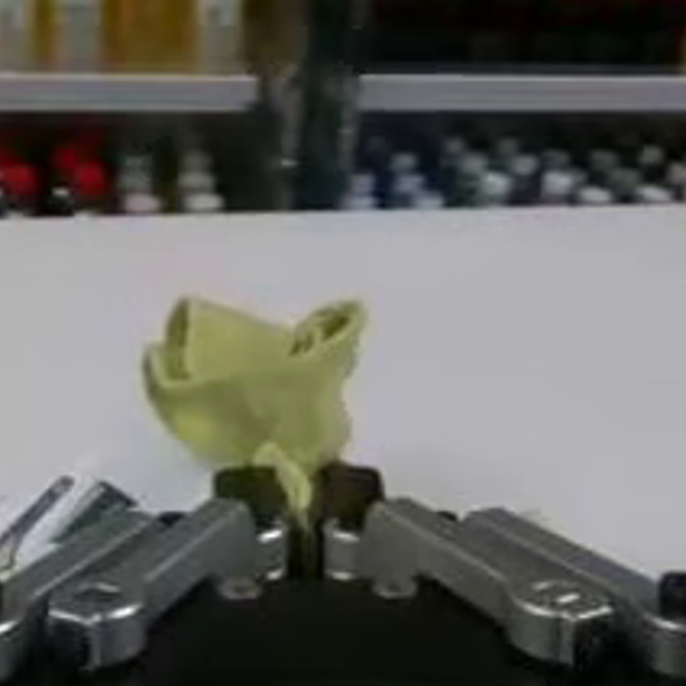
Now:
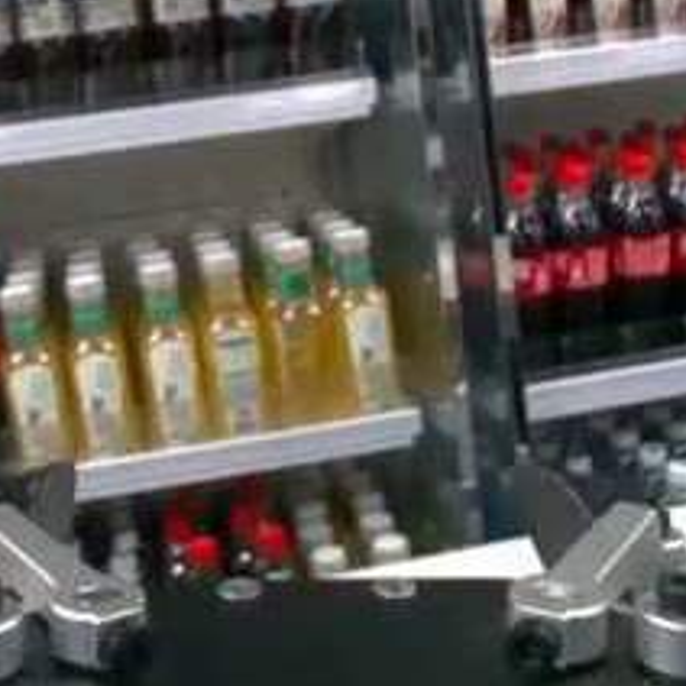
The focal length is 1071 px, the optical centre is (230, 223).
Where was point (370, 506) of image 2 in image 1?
[193, 165]
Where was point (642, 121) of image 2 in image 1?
out of view
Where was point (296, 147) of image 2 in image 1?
out of view
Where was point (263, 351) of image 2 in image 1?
out of view
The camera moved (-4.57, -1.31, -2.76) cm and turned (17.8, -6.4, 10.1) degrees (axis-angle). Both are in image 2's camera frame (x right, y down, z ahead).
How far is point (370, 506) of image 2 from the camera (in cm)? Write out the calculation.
Same point in image 1: (193, 165)
Lens distortion: small
Without the rotation = (193, 165) rotated by (-17.8, 6.4, -10.1) degrees = (334, 500)
Shift in x = 334 − 370 = -36 px
Pixels from centre = 334 − 230 = 104 px
Depth = (focal length × move right − pixels from centre × move ahead) ÷ shift = (1071 × (-4.57) − 104 × (-2.76)) ÷ (-36) = (-4894.47 − (-287.04)) ÷ (-36) = -4607.43 ÷ (-36) = 128.0 cm
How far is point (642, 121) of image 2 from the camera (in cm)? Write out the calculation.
Same point in image 1: out of view, so can't triangulate
Depth ≈ 146.0 cm
